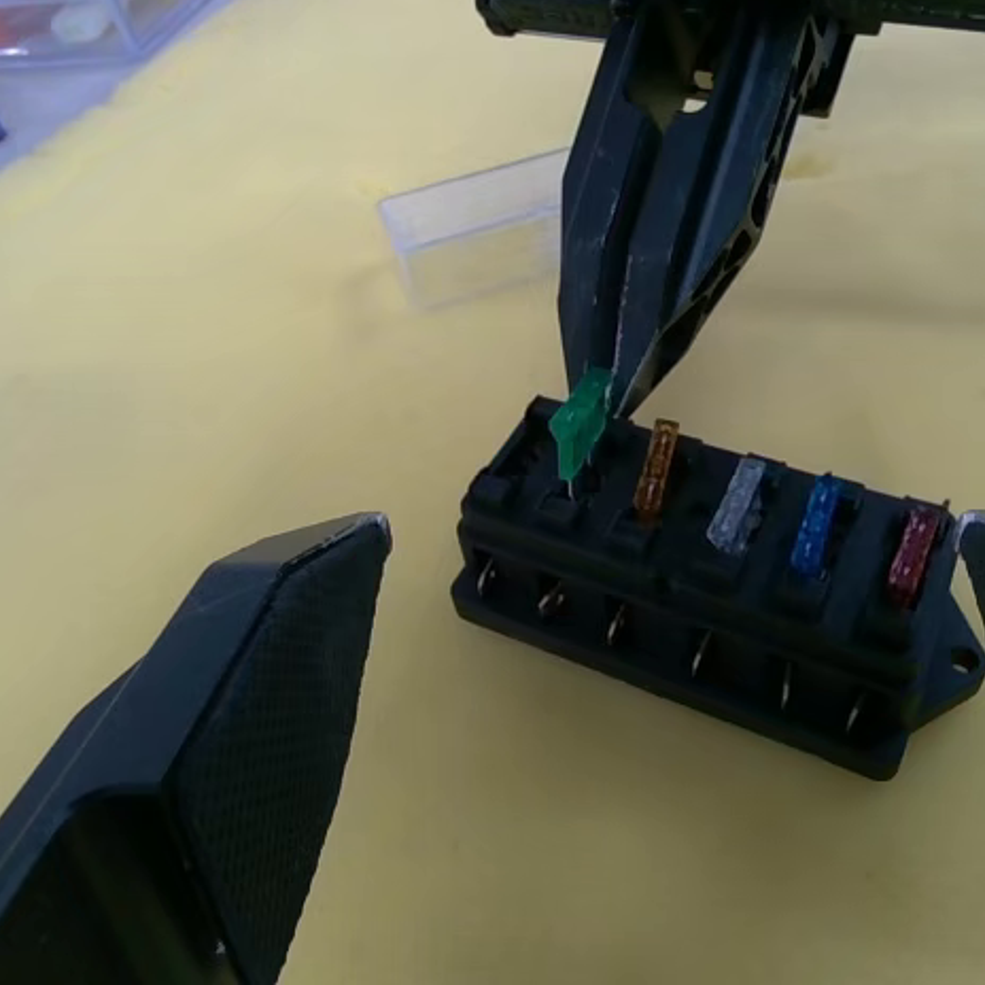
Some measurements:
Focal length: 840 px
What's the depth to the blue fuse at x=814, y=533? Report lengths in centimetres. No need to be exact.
15 cm
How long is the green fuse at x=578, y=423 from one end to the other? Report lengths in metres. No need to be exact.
0.02 m
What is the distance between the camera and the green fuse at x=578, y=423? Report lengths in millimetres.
146 mm
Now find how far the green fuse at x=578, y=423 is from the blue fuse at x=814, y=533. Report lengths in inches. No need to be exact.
2 in
